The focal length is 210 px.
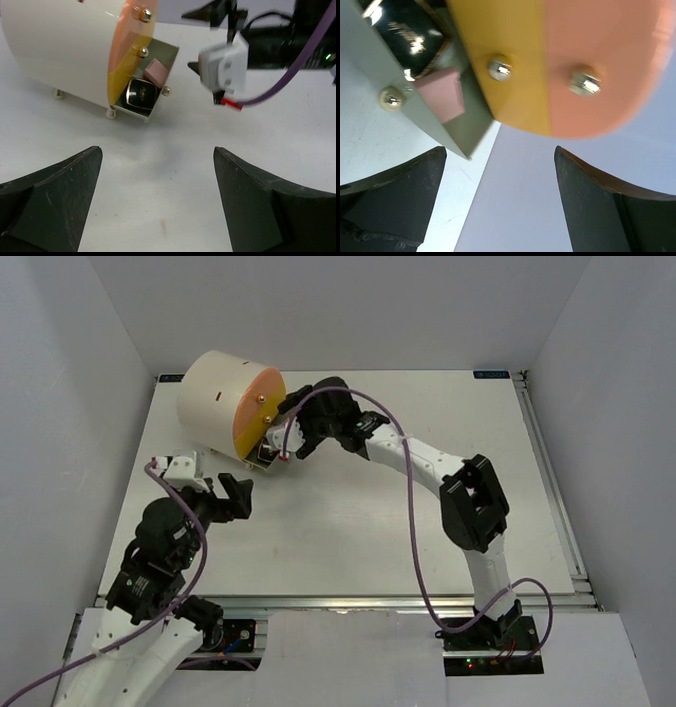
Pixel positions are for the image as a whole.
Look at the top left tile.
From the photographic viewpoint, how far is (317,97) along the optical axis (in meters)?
0.649

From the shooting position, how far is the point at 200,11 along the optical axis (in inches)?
11.16

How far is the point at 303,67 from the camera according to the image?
9.88 inches

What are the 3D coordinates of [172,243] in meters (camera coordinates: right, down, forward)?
(0.015, 0.205, 0.363)

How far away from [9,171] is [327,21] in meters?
0.503

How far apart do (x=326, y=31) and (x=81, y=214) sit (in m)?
0.296

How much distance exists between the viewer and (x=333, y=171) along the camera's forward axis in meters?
0.518

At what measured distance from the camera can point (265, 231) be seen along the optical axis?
0.238ft

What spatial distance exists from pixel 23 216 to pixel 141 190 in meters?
0.338

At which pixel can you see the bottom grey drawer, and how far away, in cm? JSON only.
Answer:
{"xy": [167, 54], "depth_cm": 48.0}

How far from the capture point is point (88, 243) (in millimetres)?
337

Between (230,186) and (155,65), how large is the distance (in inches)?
15.55

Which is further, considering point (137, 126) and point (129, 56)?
point (137, 126)

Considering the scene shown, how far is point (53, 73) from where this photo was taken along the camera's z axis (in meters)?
0.327

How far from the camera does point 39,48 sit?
0.959ft

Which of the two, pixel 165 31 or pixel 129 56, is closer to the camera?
pixel 129 56

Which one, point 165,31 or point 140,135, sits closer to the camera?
point 140,135

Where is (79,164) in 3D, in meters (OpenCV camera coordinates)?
(-0.047, 0.020, 0.114)
